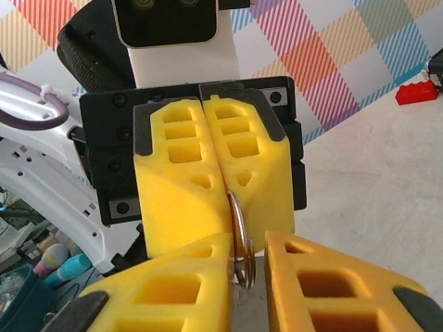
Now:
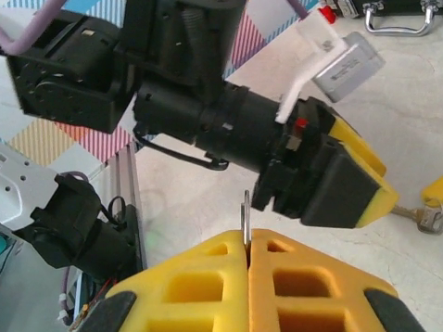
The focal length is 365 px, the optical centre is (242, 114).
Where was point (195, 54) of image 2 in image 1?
moved
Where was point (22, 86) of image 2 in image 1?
moved
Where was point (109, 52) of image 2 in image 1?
moved
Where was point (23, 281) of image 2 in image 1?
hidden
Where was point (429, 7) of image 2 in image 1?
out of view
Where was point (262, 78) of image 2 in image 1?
[352, 147]
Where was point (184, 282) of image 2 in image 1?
on the gripper
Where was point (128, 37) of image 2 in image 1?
moved
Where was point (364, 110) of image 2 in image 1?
out of view
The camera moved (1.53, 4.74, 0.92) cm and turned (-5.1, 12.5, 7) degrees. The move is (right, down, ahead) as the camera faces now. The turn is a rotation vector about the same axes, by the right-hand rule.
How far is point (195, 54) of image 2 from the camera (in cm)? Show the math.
In image 1: it moved, so can't triangulate
Estimated depth ≈ 21.8 cm
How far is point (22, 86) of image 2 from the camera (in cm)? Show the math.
In image 1: it moved, so can't triangulate
Estimated depth ≈ 24.6 cm
